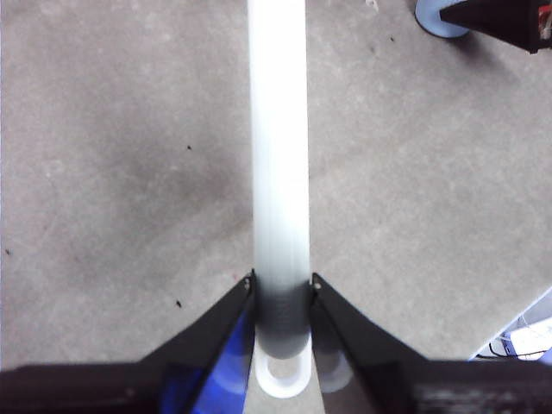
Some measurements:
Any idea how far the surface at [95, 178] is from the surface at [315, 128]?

17.7 cm

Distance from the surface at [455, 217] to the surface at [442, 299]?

6.8 cm

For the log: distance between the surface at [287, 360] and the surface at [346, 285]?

17.2 cm

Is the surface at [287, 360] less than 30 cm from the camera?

Yes

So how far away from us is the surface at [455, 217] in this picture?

32.1 cm

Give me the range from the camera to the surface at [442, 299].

29.9 cm

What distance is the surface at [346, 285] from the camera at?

29.4 cm

